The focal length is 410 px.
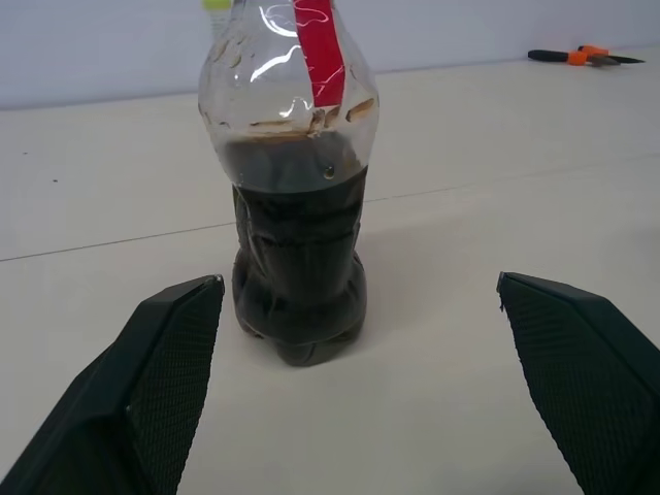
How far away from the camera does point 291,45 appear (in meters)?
0.118

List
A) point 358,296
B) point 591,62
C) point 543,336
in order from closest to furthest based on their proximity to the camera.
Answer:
1. point 543,336
2. point 358,296
3. point 591,62

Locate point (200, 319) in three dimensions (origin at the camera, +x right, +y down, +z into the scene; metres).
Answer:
(-0.027, 0.015, 0.086)

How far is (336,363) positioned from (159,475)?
115mm

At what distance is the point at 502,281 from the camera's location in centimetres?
10.2

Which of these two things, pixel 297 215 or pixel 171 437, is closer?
pixel 171 437

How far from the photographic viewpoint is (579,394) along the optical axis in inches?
2.81

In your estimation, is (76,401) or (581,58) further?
(581,58)

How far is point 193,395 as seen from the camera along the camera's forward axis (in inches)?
3.16

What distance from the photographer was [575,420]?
0.236 feet

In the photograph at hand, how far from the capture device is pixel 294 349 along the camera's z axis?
0.553 feet

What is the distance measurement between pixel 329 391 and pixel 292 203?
0.268 ft

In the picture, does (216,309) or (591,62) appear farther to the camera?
(591,62)

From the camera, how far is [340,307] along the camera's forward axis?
0.162 meters

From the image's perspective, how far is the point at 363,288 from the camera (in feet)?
0.580

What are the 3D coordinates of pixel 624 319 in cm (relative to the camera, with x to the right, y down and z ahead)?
(5.2, 1.2, 7.0)

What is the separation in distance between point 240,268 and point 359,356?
0.064 metres

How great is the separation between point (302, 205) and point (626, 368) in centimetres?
9.2

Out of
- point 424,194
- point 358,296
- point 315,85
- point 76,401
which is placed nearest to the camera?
point 76,401

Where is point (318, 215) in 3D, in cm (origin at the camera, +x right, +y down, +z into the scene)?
(-0.3, -1.1, 13.1)

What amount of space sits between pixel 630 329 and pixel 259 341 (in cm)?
14.8

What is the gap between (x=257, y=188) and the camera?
12.6 centimetres

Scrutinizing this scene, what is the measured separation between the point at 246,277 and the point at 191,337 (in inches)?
3.44
